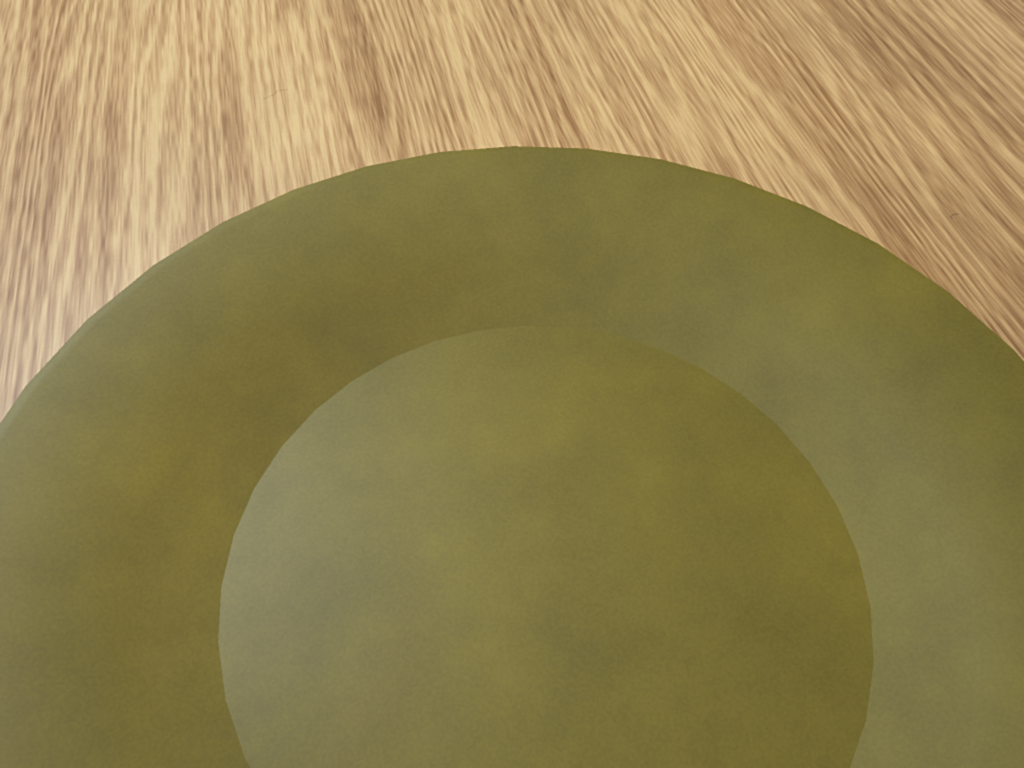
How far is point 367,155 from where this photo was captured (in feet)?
0.962

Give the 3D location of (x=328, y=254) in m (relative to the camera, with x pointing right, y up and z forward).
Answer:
(-0.053, 0.037, 0.241)

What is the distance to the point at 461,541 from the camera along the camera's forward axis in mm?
202

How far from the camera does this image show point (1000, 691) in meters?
0.176

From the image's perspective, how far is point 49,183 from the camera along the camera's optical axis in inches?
11.07

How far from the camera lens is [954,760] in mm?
170

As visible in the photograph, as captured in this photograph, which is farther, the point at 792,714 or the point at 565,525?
the point at 565,525

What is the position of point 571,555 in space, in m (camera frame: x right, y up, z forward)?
(0.014, -0.041, 0.201)

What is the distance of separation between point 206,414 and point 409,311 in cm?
6.3

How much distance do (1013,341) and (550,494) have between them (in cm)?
15.1

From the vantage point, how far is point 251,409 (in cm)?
21.9

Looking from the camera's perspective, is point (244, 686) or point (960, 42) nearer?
point (244, 686)

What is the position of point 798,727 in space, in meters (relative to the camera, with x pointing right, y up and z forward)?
(0.061, -0.073, 0.178)

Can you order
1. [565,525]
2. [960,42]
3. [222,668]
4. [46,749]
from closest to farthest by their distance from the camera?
[46,749] → [222,668] → [565,525] → [960,42]

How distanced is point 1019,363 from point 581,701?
14.0cm

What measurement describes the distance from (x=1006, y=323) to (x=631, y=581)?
14.9 centimetres

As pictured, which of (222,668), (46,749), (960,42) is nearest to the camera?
(46,749)

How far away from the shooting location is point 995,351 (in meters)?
0.215

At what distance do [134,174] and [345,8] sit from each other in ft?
0.401

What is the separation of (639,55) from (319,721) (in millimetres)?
272

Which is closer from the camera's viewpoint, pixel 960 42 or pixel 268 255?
pixel 268 255

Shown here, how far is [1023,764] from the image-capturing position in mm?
166

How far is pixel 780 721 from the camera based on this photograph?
7.05 inches
